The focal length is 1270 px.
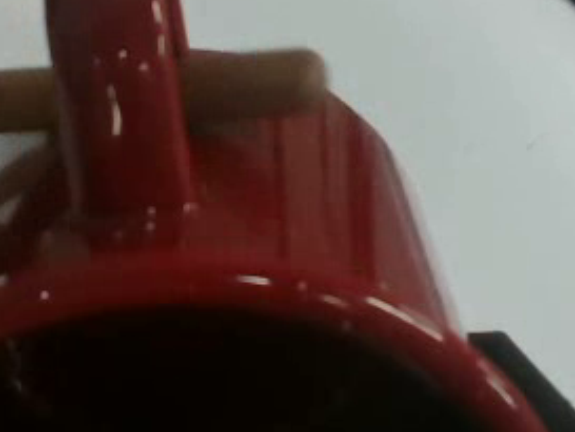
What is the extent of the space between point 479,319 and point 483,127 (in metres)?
0.104

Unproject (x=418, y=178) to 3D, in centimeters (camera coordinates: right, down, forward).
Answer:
(6.0, -1.8, 58.7)

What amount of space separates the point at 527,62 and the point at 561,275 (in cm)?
11.9

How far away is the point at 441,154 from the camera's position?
23.58 inches

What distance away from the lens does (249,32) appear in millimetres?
585

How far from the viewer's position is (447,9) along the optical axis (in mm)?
644

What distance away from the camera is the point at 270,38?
588 millimetres

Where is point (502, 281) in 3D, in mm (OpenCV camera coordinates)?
(97, 29, 579)

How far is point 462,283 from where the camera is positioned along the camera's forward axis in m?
0.569

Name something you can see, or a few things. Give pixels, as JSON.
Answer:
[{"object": "wooden peg", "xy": [253, 85]}]

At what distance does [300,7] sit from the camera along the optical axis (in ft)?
1.985

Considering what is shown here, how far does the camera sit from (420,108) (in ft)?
1.991

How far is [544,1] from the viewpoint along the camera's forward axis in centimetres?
67.4
